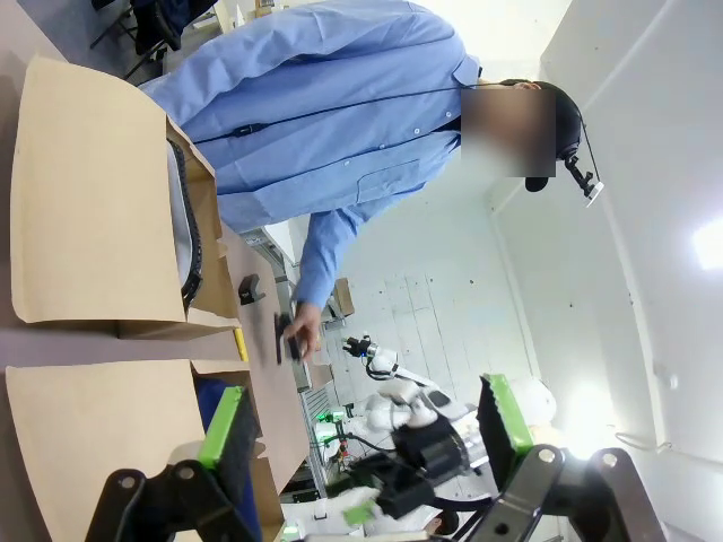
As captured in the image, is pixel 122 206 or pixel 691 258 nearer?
pixel 122 206

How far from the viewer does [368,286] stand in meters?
3.61

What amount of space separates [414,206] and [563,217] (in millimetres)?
1517

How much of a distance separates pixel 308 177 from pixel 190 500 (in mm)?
712

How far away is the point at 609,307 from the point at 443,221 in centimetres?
182.1

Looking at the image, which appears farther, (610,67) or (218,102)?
(610,67)

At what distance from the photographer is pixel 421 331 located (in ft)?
11.46

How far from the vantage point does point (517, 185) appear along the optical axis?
3047 millimetres

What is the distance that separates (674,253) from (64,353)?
85.06 inches

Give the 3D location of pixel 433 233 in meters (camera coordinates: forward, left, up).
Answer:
(3.656, -0.646, 0.397)

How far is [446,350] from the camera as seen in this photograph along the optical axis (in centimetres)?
344.1

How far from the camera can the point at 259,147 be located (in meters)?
0.68

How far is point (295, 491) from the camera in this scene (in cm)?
207.3

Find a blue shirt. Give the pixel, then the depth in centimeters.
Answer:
(329, 102), 64.8 centimeters

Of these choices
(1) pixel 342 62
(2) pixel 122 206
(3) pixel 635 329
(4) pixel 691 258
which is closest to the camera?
(2) pixel 122 206

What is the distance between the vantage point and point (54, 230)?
0.738 feet

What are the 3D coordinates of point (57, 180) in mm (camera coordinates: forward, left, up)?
(233, 220, 70)

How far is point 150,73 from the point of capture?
1989 millimetres
